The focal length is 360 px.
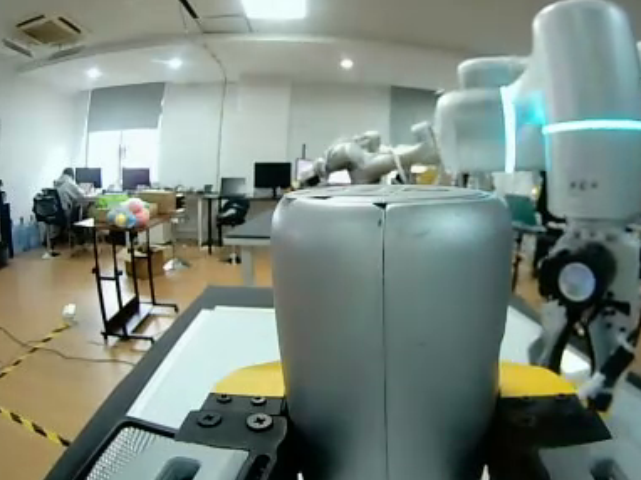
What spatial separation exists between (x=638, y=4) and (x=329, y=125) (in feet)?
13.125

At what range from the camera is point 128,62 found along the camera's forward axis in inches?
150.31

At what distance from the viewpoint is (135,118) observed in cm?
478.1

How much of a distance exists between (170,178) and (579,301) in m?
5.286

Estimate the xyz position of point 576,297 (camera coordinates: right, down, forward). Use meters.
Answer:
(0.189, 0.049, 0.215)

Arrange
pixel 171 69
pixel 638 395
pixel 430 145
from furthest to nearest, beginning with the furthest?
1. pixel 171 69
2. pixel 430 145
3. pixel 638 395

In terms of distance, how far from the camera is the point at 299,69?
4478 millimetres

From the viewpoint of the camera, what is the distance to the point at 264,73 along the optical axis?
181.34 inches

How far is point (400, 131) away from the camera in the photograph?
470.4cm

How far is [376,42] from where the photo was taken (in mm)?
3586

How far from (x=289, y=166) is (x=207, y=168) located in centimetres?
123.3

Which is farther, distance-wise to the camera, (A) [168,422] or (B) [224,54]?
(B) [224,54]

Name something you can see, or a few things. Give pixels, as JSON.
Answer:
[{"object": "probe", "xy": [391, 349]}]

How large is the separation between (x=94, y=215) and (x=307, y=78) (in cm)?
366.5

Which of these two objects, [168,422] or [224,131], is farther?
[224,131]

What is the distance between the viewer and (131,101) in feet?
15.590

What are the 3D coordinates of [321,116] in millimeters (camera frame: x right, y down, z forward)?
(-29, -1679, 4688)

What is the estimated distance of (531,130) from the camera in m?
0.308
